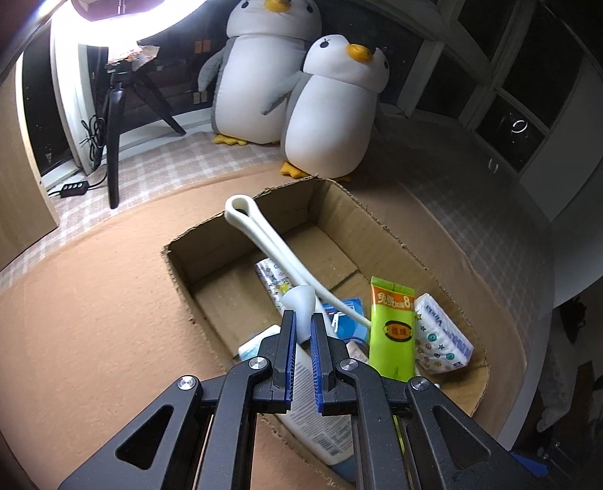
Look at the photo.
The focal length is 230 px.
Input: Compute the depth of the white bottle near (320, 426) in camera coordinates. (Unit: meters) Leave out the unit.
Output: 0.124
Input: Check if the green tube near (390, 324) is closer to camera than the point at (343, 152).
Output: Yes.
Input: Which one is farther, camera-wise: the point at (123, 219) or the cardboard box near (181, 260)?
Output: point at (123, 219)
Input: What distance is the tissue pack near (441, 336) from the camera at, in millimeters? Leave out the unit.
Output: 155
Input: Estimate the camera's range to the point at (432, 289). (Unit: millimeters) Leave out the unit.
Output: 186
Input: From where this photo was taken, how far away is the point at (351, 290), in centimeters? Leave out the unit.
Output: 22.8
